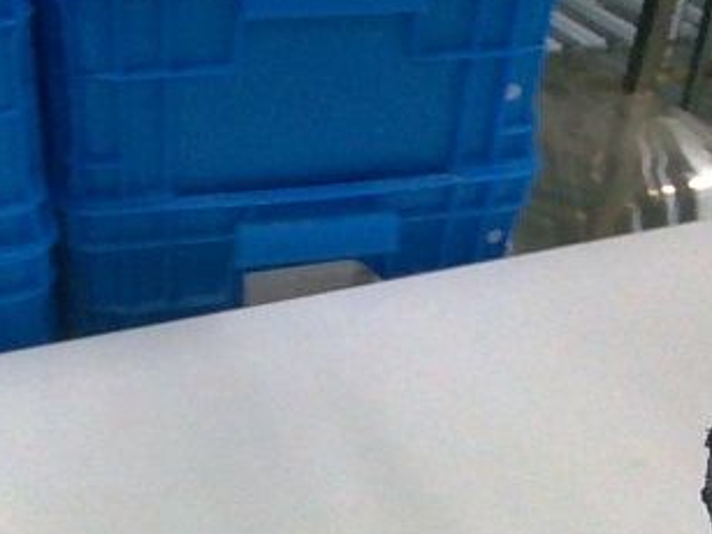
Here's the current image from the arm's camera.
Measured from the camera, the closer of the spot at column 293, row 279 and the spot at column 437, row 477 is the spot at column 437, row 477.
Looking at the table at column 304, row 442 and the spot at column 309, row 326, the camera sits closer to the table at column 304, row 442.
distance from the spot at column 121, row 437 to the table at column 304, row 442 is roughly 9 centimeters
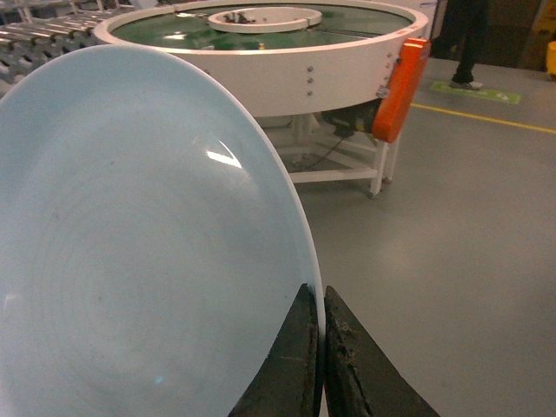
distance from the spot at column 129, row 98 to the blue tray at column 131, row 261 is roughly 6 centimeters
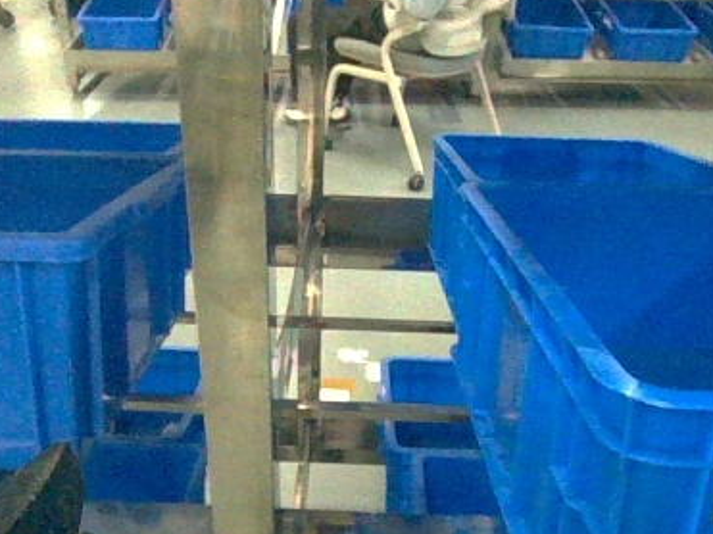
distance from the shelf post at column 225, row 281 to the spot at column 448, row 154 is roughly 62 centimeters
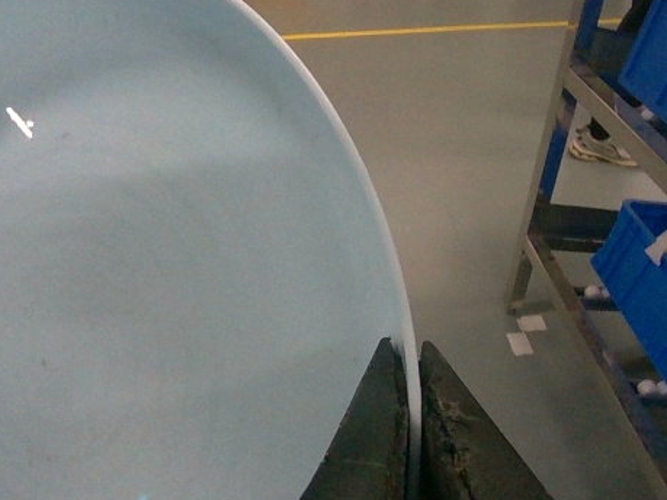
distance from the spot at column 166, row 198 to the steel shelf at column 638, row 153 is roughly 90 centimeters
